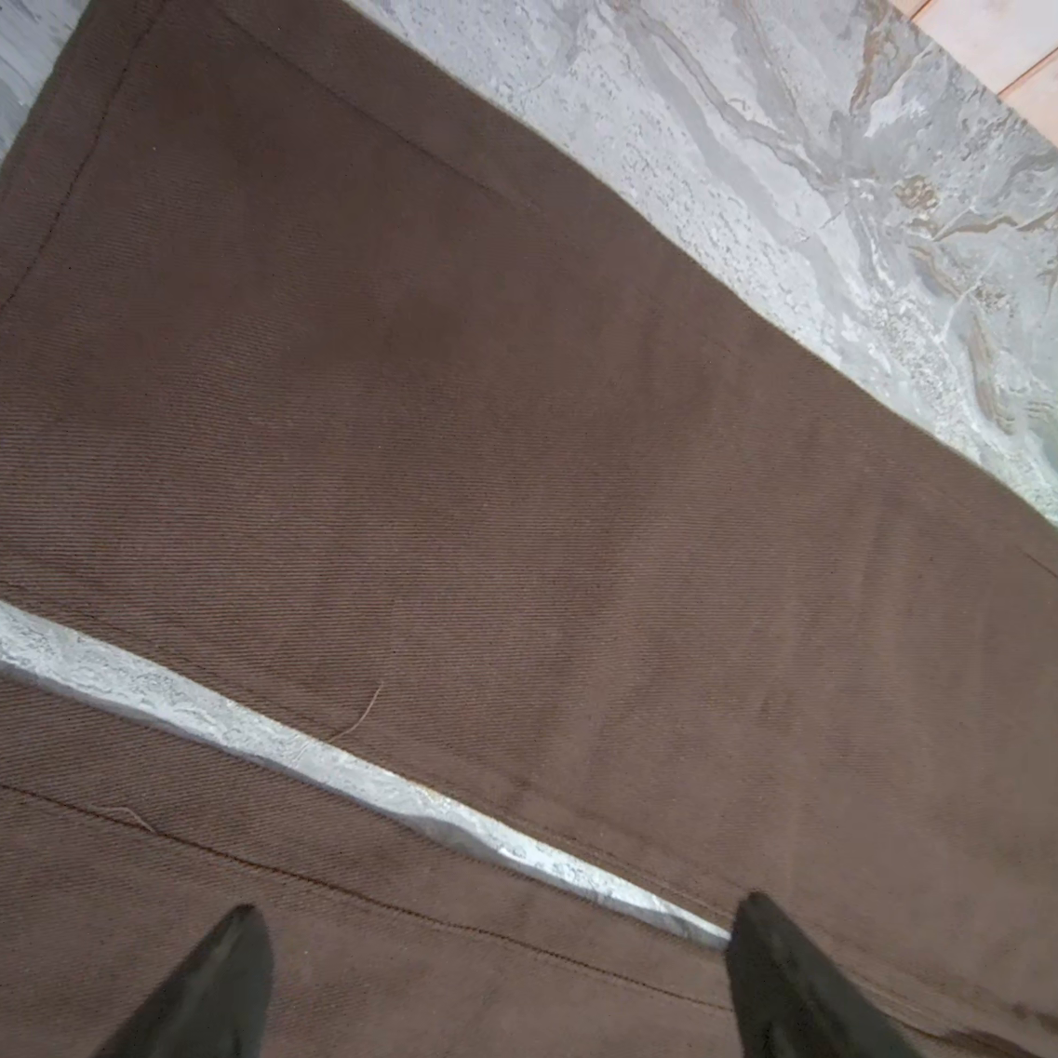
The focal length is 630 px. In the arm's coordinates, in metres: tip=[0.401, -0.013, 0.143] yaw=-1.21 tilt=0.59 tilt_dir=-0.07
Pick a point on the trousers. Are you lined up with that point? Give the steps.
Trousers: at (395, 435)
Going straight down, the gripper lands at: (389, 758)
Error right in the image ≈ 0.001 m
Error up in the image ≈ 0.107 m
Image right, in the arm's axes = (cos(yaw), sin(yaw)) = (cos(-1.21), sin(-1.21)) = (0.353, -0.936)
Image up, in the arm's axes = (-sin(yaw), cos(yaw)) = (0.936, 0.353)
Move = error right * image right + error up * image up = 0.001 * (0.353, -0.936) + 0.107 * (0.936, 0.353) = (0.101, 0.037) m
Goal = tip + move = (0.401, -0.013) + (0.101, 0.037) = (0.502, 0.024) m
Length of the move = sqrt(0.101^2 + 0.037^2) = 0.108 m
Lined up (within 0.02 m)? 0.108 >= 0.02, so no
